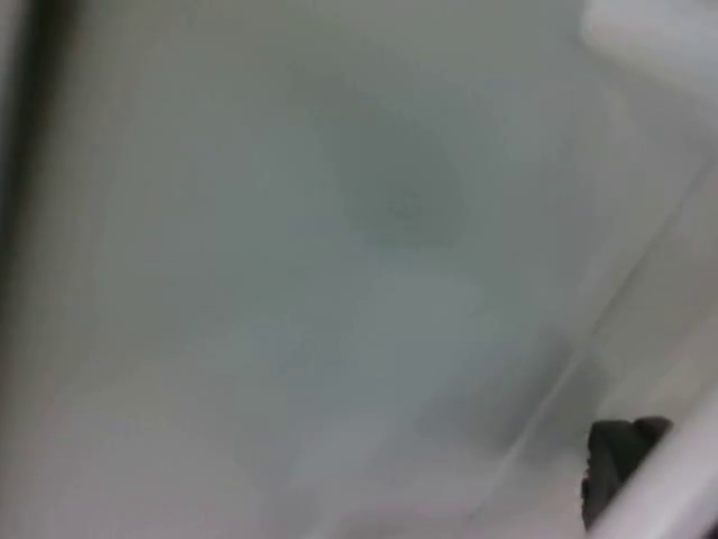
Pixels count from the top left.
The surface at (338,24) has a depth from the camera of 9.4 cm.
The depth at the surface at (683,453) is 10.4 cm.
Taking depth into account, the surface at (613,448) and the surface at (338,24) are 7.6 cm apart.
The depth of the surface at (671,494) is 9.2 cm.
